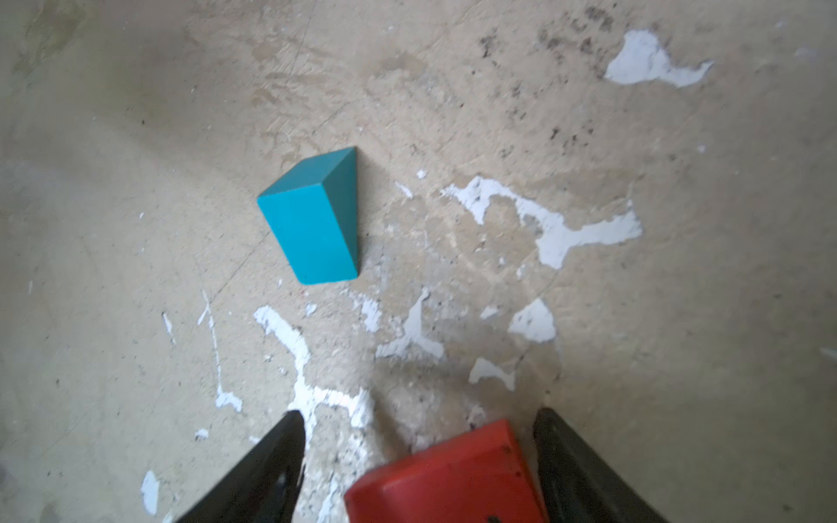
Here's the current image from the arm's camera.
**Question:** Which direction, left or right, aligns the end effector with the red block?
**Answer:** right

